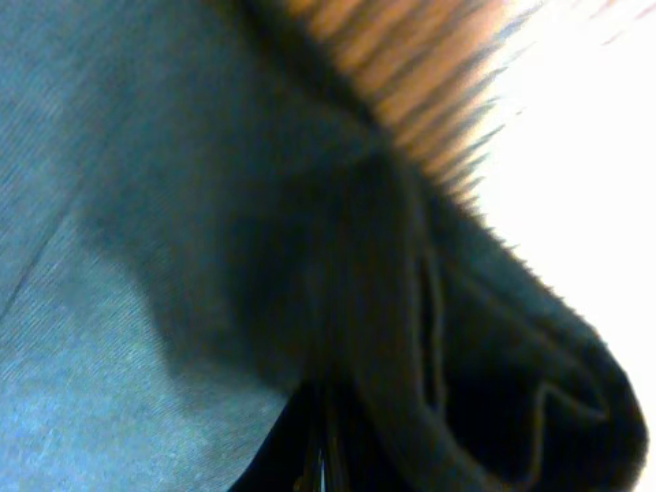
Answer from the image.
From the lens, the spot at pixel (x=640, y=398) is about 8.8 cm away.
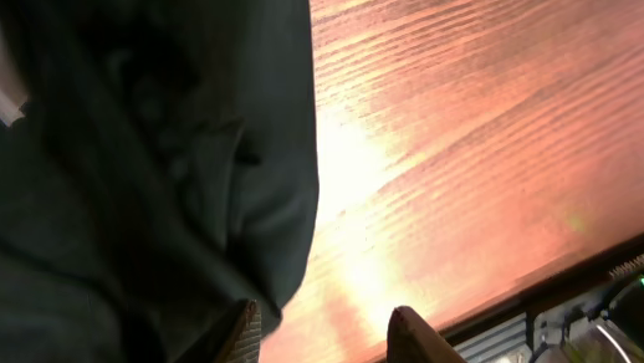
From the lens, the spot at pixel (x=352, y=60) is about 19.9 cm away.
